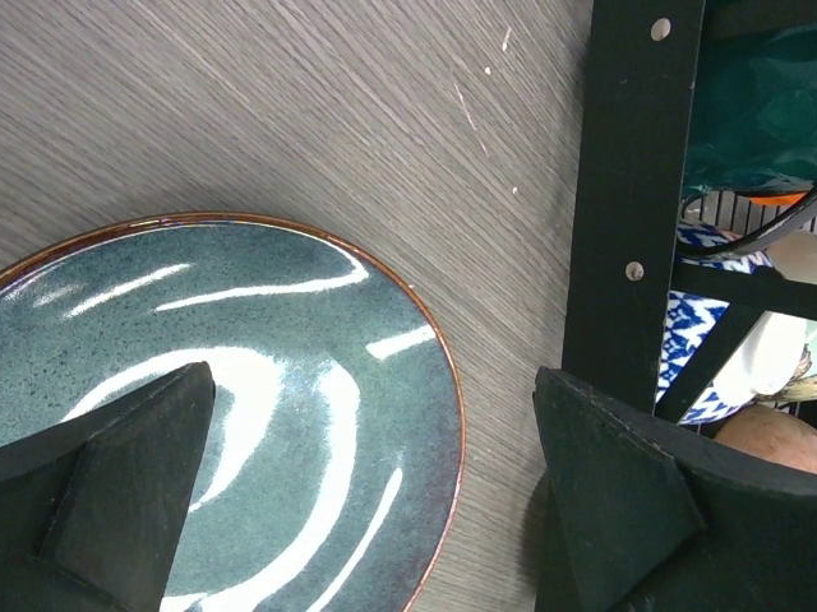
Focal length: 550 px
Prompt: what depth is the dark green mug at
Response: Estimated at 19.6 centimetres.

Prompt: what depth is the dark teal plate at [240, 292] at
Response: Estimated at 19.0 centimetres.

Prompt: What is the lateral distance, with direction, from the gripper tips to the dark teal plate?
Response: Close to 4.5 centimetres to the left.

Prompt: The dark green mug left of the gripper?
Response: No.

